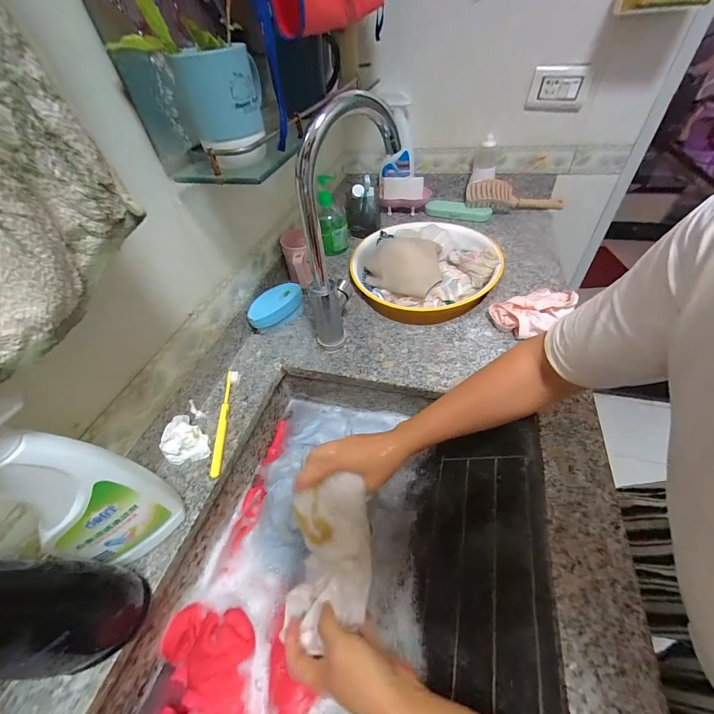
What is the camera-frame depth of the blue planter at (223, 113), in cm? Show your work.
Edges: (209, 50), (235, 167)
Real size parallel to the image plane ≈ 13.6 cm
Apparent size = √((235 − 209)² + (167 − 50)²) = 120 px
Focal length ≈ 320 px
Depth = focal length × real size ÷ apparent size = 320 × 13.6 ÷ 120 = 36.3 cm
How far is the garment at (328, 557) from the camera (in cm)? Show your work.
Edges: (339, 473), (321, 655)
Real size parallel to the image plane ≈ 21.8 cm
Apparent size = √((339 − 321)² + (655 − 473)²) = 183 px
Depth = focal length × real size ÷ apparent size = 320 × 21.8 ÷ 183 = 38.1 cm
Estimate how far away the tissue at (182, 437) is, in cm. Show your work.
Edges: (190, 400), (189, 462)
Real size parallel to the image plane ≈ 8.7 cm
Apparent size = √((190 − 189)² + (462 − 400)²) = 62 px
Depth = focal length × real size ÷ apparent size = 320 × 8.7 ÷ 62 = 44.9 cm
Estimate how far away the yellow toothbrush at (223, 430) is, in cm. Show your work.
Edges: (233, 371), (213, 479)
Real size parallel to the image plane ≈ 16.2 cm
Apparent size = √((233 − 213)² + (479 − 371)²) = 110 px
Depth = focal length × real size ÷ apparent size = 320 × 16.2 ÷ 110 = 47.1 cm
